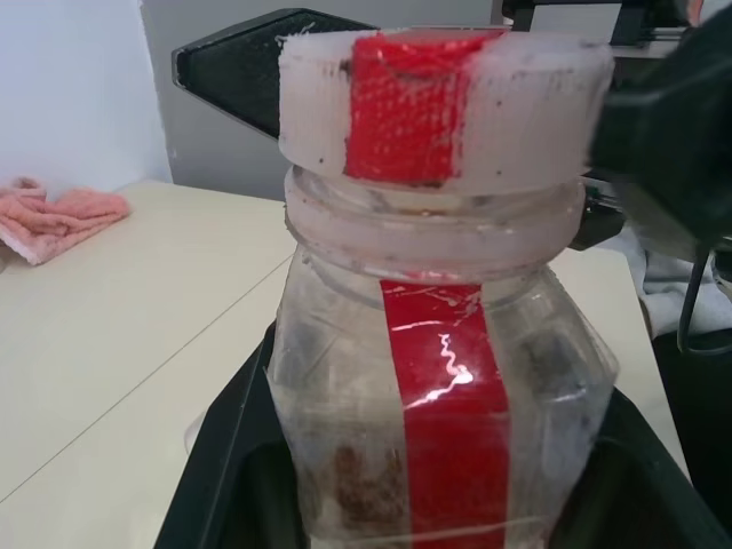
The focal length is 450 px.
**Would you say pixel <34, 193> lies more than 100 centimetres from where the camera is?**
no

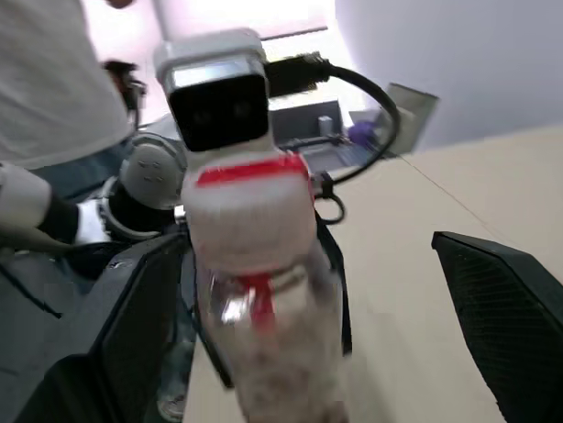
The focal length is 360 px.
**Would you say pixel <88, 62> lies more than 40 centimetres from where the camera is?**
yes

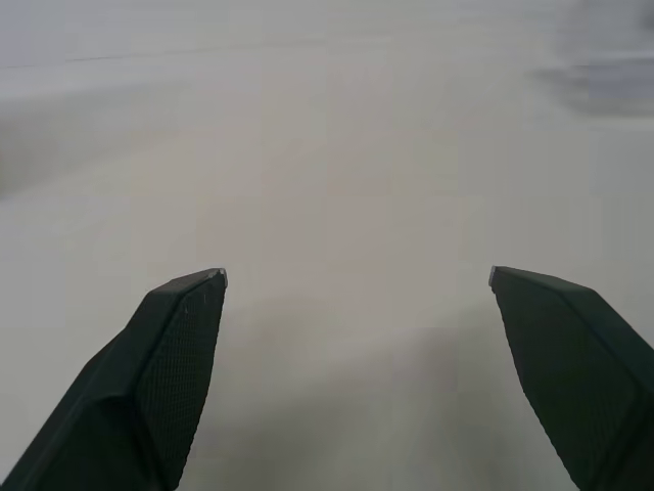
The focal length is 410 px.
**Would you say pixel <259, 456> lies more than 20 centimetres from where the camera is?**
no

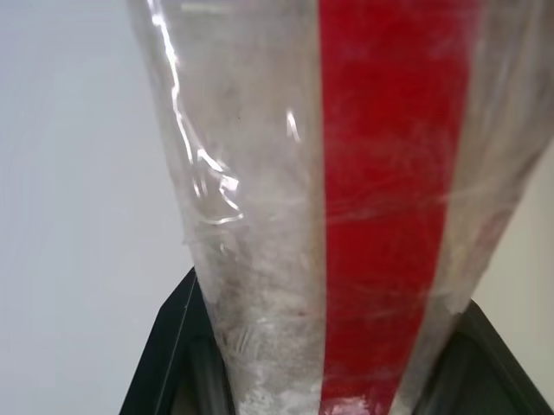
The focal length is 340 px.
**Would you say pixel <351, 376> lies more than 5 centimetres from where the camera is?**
yes

